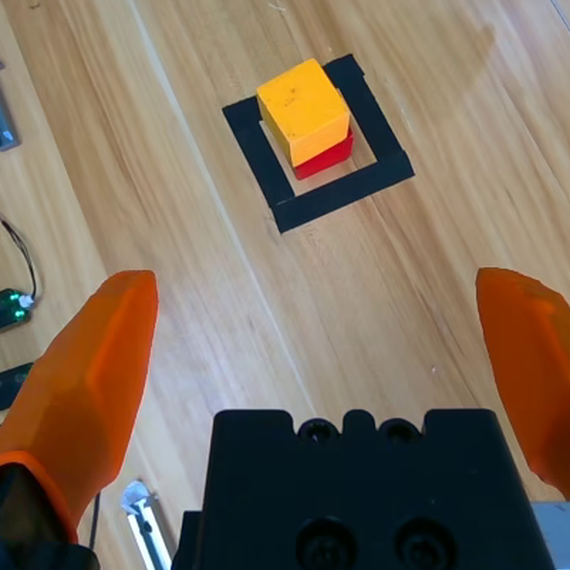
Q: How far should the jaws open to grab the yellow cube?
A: 4.3 cm or so.
